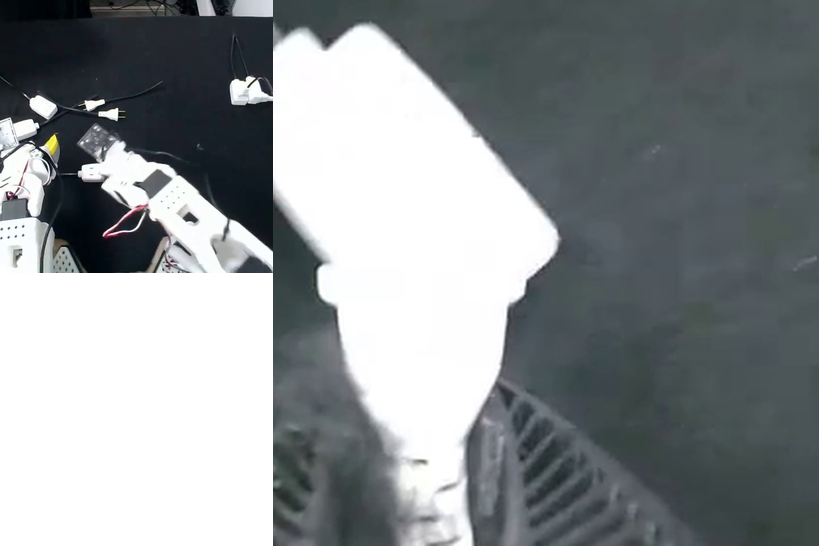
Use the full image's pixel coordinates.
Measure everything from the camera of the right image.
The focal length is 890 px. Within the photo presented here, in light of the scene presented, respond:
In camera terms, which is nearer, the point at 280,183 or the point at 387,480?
the point at 387,480

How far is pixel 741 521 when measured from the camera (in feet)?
0.548

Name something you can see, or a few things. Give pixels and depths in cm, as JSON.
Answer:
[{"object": "white outlet socket", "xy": [393, 206], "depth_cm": 12.7}]

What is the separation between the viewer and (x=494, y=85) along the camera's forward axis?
0.162 metres

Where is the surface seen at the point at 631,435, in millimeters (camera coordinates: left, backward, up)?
(-16, -165, -30)

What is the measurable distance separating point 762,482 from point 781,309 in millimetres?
32

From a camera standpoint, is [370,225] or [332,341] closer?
[370,225]

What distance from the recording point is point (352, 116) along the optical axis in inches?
5.31

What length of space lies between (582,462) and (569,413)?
0.057 m

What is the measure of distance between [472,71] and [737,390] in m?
0.076

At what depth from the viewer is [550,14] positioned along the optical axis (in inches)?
6.42

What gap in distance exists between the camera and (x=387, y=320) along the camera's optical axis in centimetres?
11.6

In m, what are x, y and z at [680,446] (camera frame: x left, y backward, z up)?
(-0.025, -0.166, -0.032)

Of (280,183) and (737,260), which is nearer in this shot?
(280,183)

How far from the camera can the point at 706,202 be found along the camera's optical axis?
167 millimetres

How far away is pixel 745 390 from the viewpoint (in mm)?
168

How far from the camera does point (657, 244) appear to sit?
166 millimetres
